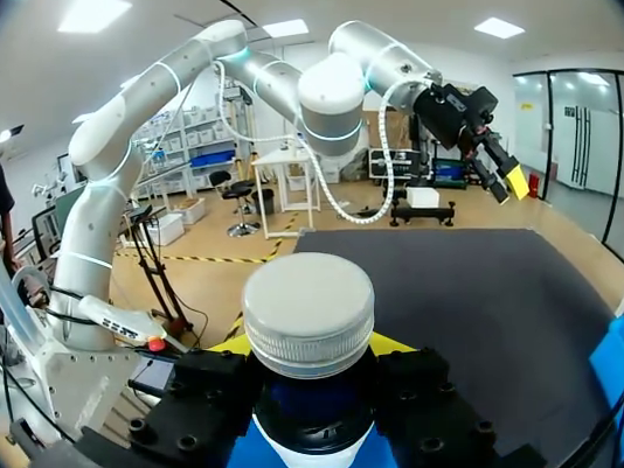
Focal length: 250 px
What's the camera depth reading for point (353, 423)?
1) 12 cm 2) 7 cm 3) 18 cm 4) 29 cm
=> 2
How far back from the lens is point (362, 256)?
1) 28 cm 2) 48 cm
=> 2
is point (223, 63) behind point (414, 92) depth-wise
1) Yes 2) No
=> 1
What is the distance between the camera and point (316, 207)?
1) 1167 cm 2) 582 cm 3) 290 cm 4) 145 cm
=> 3
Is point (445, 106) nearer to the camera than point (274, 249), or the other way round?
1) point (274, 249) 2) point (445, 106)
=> 2
